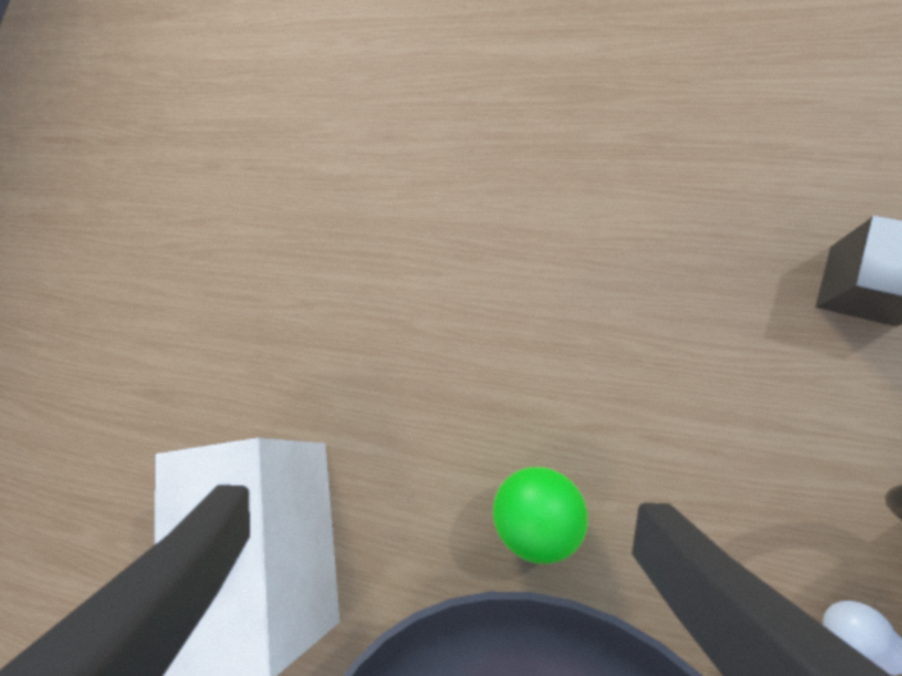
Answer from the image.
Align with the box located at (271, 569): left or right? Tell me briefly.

Left.

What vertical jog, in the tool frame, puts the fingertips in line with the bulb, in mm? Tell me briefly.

Go 87 millimeters down.

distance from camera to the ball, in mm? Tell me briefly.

The camera is 213 millimeters from the ball.

